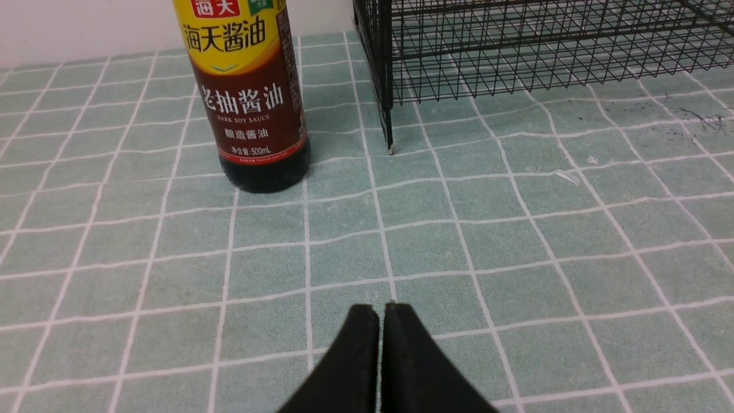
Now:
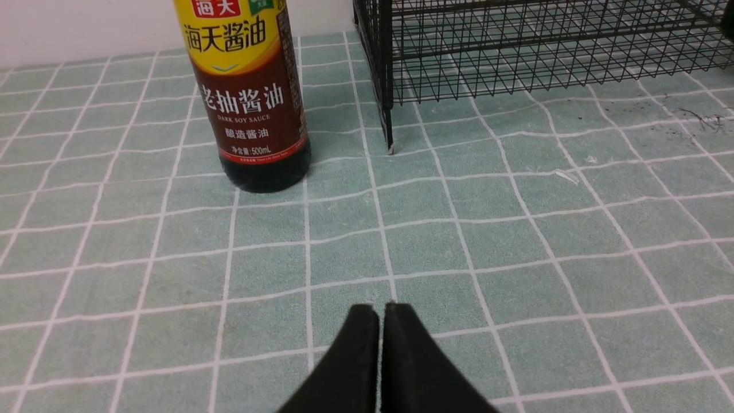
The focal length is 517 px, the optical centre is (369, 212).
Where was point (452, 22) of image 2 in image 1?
[452, 22]
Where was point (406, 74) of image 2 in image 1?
[406, 74]
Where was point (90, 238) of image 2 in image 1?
[89, 239]
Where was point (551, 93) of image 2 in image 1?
[551, 92]
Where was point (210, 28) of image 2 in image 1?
[209, 28]
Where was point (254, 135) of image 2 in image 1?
[254, 135]
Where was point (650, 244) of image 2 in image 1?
[651, 244]
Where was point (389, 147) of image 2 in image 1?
[389, 147]
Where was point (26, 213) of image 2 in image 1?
[25, 213]
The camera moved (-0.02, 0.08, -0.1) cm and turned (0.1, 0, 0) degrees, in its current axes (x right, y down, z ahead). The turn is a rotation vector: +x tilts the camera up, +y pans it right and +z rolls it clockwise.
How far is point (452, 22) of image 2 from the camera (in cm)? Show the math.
Same point in image 1: (452, 22)
Lens distortion: small
Without the rotation = (452, 22) rotated by (-0.1, 0, 0) degrees = (452, 23)
Shift in y = 23 - 22 = 1 px, too small to triangulate
Depth: about 54.3 cm
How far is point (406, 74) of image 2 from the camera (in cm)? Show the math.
Same point in image 1: (406, 74)
Lens distortion: small
Without the rotation = (406, 74) rotated by (-0.1, 0, 0) degrees = (406, 75)
Shift in y = 75 - 74 = 1 px, too small to triangulate
Depth: about 46.5 cm
